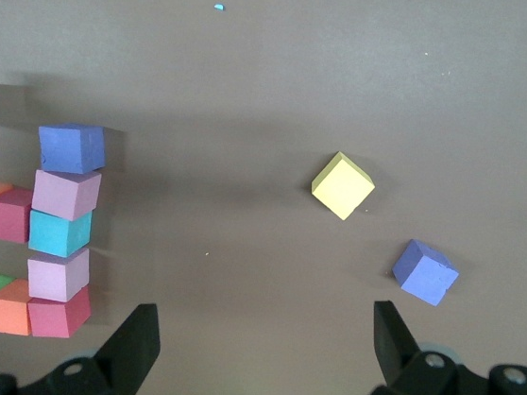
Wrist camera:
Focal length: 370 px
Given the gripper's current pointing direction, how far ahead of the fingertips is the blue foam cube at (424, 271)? roughly 32.6 cm
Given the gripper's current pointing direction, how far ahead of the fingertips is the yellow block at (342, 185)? roughly 32.1 cm
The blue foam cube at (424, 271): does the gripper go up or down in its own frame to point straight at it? down
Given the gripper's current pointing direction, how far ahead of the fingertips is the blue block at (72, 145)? roughly 34.3 cm
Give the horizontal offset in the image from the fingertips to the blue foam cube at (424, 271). right 19.8 cm
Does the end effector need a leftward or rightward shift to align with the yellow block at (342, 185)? right
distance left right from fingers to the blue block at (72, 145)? left 28.4 cm
